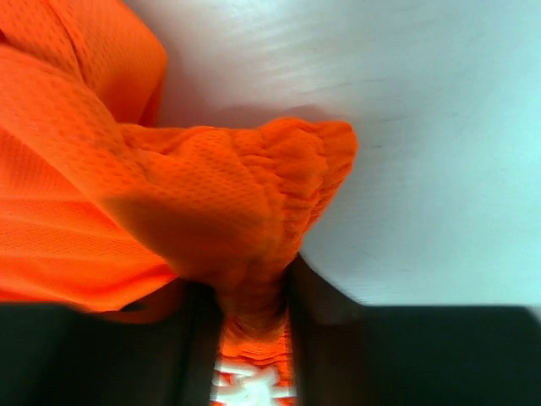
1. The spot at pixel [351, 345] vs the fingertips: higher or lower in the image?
lower
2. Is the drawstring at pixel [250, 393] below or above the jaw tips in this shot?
below
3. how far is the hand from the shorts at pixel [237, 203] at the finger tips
about 2.3 in
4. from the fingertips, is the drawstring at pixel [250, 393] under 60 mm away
no
